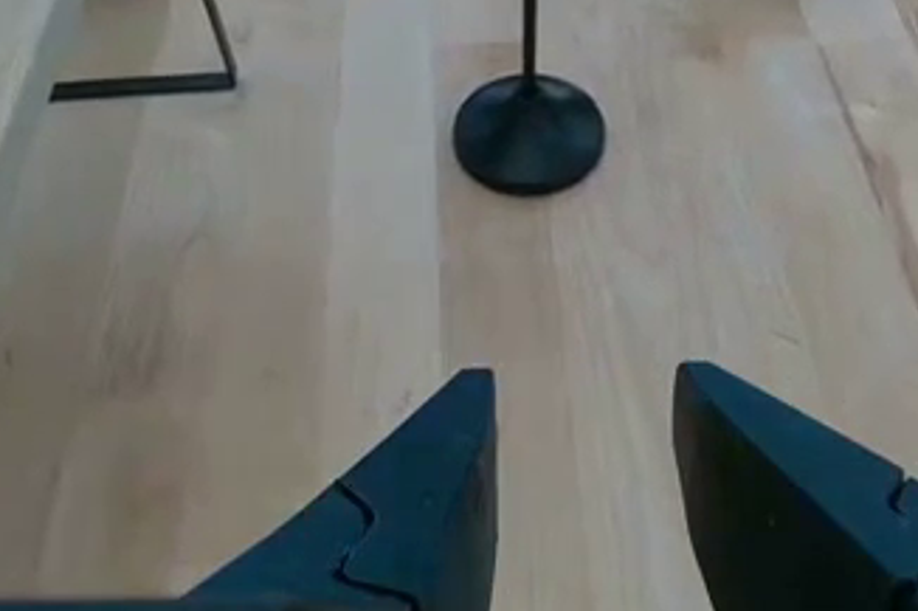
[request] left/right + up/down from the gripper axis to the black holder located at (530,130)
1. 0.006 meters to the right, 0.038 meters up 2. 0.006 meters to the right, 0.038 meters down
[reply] 2.
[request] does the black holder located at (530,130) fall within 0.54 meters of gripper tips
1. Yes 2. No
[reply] 1.
